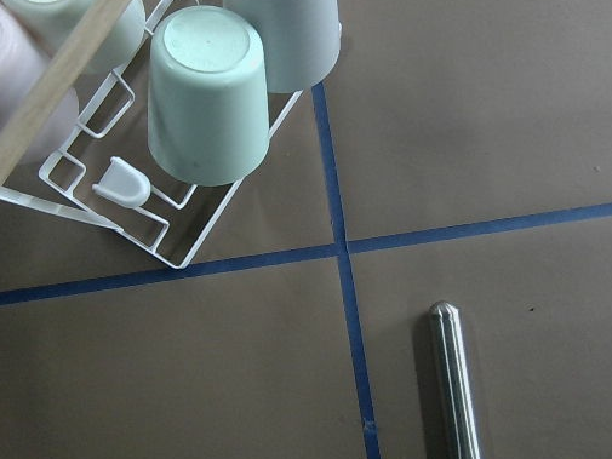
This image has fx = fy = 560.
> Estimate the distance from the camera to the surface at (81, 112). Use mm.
About 440 mm
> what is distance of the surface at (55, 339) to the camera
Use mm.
About 427 mm
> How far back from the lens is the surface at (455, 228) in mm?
About 430 mm
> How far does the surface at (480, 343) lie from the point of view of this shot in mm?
About 421 mm
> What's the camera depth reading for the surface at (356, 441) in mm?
About 416 mm
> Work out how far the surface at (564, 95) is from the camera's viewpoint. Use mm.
About 436 mm
